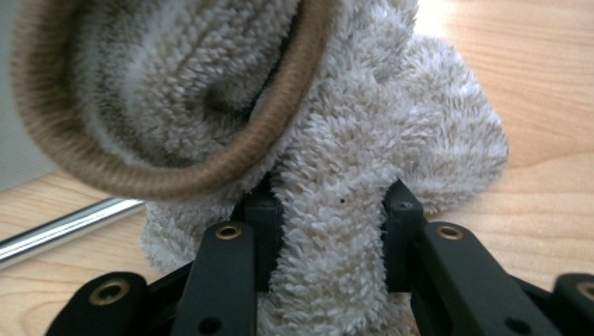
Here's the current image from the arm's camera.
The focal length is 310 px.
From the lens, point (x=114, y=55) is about 2.4 inches away.
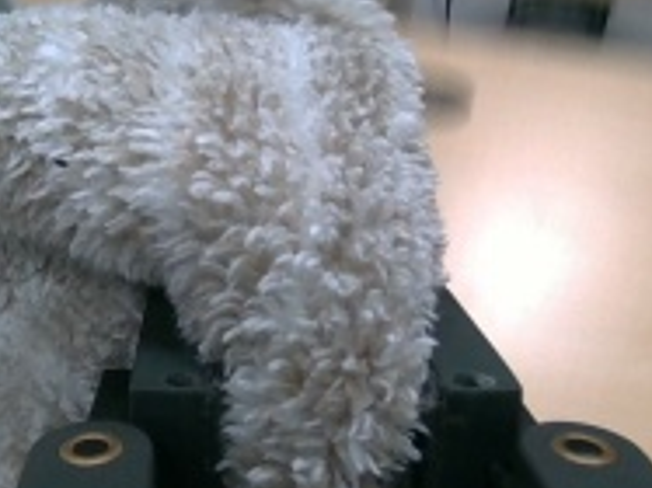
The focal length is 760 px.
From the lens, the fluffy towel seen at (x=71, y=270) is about 3.6 inches away.
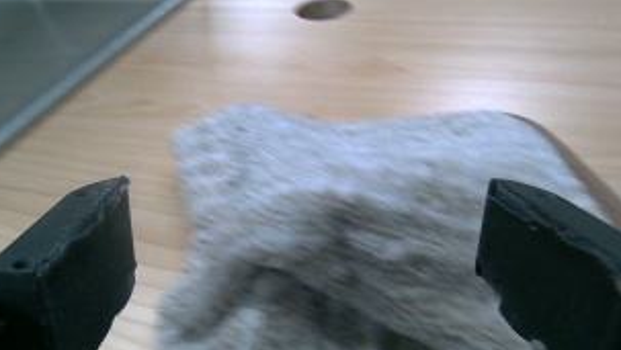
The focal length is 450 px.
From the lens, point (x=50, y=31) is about 16.7 inches away.
